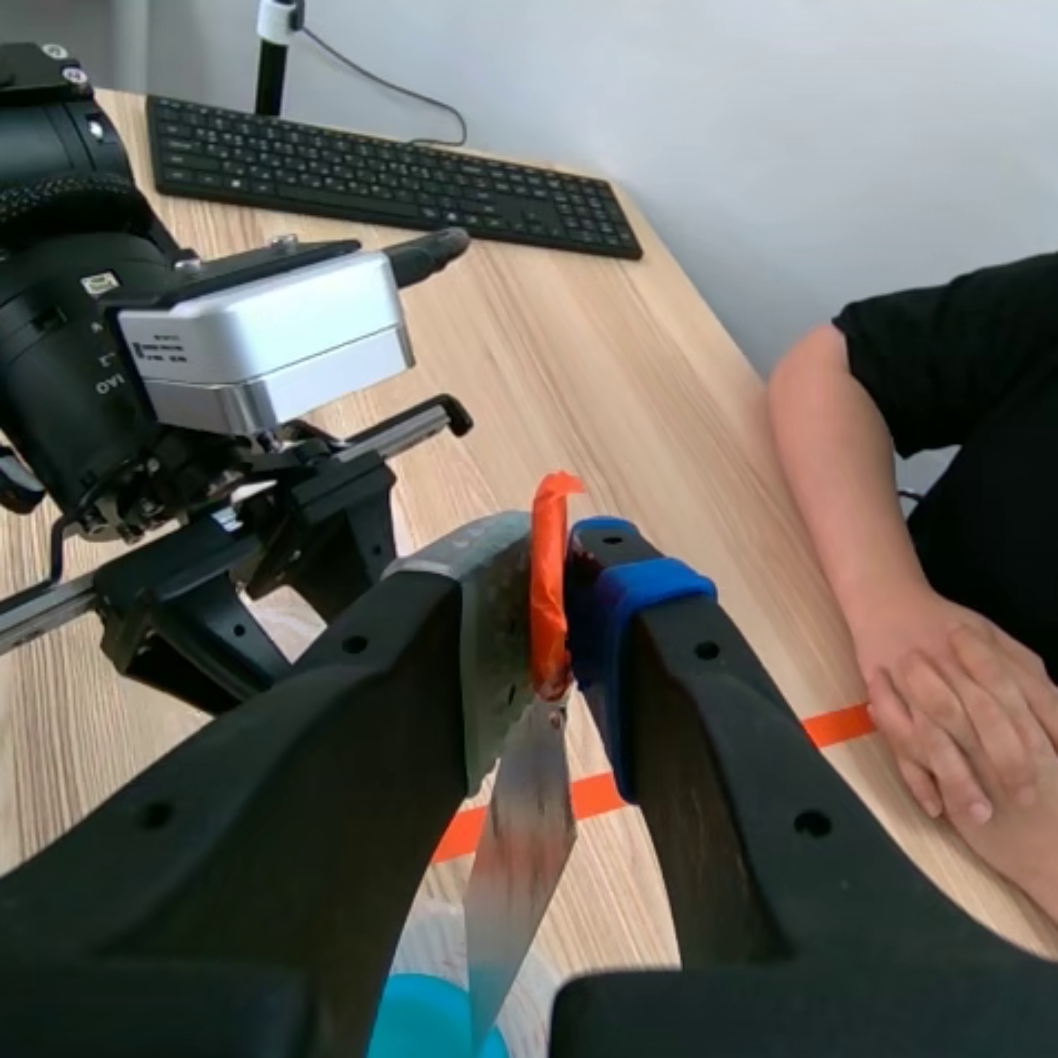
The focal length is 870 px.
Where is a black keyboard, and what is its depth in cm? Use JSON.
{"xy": [214, 154], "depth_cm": 66.3}
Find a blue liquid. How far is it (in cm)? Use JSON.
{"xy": [421, 1023], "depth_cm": 32.2}
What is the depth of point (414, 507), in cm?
52.6
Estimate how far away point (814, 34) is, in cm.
78.9
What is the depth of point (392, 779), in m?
0.088
